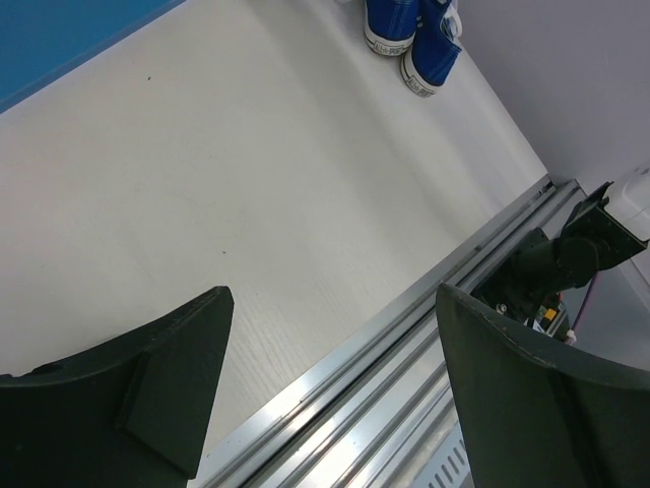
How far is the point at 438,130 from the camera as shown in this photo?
21.66 inches

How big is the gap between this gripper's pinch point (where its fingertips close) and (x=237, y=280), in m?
0.193

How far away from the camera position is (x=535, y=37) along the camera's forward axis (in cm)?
65.9

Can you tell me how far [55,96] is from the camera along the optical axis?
1.003 feet

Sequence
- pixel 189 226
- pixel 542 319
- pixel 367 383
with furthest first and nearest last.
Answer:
pixel 542 319 → pixel 367 383 → pixel 189 226

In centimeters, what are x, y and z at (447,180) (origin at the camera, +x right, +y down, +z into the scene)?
(15.4, -8.4, 52.0)

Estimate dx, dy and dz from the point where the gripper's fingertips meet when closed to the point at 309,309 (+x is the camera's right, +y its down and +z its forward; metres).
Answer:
(-0.019, 0.038, 0.201)

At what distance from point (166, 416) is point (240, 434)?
218 mm

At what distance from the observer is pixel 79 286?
10.54 inches

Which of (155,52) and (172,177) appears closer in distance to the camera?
(172,177)

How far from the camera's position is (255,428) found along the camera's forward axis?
0.959 ft

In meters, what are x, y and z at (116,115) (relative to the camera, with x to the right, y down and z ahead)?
(-0.177, -0.107, 0.324)

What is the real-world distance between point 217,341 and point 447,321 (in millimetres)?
77

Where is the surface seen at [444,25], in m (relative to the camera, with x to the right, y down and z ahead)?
(0.158, -0.302, 0.543)

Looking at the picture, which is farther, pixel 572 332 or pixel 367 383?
pixel 572 332

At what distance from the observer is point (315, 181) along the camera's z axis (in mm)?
406

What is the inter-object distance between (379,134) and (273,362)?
0.302 m

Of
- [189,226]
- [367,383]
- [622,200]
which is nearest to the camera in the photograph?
[189,226]

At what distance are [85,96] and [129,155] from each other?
0.060 metres

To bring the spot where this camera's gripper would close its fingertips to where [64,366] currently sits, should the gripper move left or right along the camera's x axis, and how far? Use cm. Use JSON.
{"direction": "left", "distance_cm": 5.2}

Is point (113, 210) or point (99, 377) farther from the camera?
point (113, 210)

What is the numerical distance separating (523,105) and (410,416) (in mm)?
609

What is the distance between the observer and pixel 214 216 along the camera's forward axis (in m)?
0.337

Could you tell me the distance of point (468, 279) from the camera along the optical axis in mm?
475

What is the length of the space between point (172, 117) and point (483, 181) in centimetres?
41.9

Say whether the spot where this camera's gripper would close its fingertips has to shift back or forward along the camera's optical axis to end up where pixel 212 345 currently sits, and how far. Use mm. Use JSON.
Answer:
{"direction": "back", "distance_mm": 23}

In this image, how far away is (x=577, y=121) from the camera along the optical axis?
67.2cm
